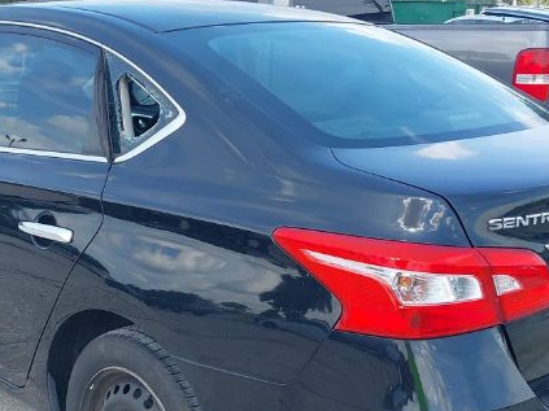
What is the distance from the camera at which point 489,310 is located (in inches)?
87.5

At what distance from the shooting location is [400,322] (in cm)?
218

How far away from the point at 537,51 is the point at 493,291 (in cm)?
543

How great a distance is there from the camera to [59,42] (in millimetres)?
3202

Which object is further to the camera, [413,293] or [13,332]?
[13,332]

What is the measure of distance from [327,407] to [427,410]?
0.84 feet

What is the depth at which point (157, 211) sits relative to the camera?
8.64 ft

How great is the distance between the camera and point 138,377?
269 cm

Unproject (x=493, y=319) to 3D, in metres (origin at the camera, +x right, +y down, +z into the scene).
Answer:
(0.52, 0.27, 2.23)

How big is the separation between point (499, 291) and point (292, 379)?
21.6 inches

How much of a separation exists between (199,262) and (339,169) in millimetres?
456

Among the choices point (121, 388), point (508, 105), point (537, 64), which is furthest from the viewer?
point (537, 64)

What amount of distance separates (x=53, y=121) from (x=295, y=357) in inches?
51.9

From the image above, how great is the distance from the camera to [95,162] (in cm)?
290

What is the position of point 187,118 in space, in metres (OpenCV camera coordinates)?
(-0.25, -0.25, 2.72)

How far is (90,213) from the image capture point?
9.24ft

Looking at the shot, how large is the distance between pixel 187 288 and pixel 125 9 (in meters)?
1.25

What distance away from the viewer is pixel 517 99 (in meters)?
3.48

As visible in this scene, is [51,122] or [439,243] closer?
[439,243]

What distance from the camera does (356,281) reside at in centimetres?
223

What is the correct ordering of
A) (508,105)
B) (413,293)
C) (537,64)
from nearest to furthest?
(413,293), (508,105), (537,64)

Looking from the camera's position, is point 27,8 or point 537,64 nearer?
point 27,8

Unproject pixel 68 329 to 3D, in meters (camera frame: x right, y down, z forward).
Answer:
(-0.68, 0.41, 3.00)
